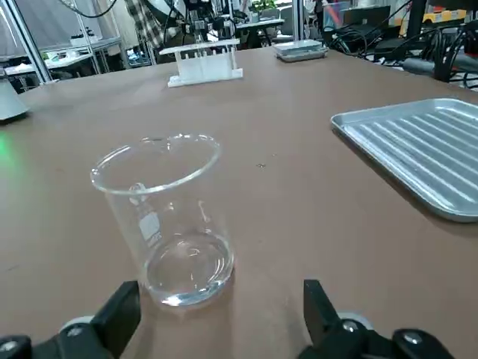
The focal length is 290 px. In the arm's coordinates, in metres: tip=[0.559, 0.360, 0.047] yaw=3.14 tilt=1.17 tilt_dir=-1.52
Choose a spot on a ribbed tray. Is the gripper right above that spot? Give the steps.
Ribbed tray: at (423, 141)
Spot straight below the gripper: (234, 331)
Offset right in the picture ≈ 0.232 m
Offset up in the picture ≈ 0.222 m
Picture right, in the arm's axes = (cos(yaw), sin(yaw)) = (cos(3.14), sin(3.14)) = (-1.000, 0.002)
Picture up, in the arm's axes = (-sin(yaw), cos(yaw)) = (-0.002, -1.000)
Move = offset right × picture right + offset up × picture up = 0.232 × (-1.000, 0.002) + 0.222 × (-0.002, -1.000) = (-0.232, -0.222) m
New position = tip + move = (0.559, 0.360) + (-0.232, -0.222) = (0.327, 0.138) m
Distance to move = √((-0.232)² + (-0.222)²) = 0.321 m
Lined up (within 0.02 m)? 0.321 ≥ 0.02, so no
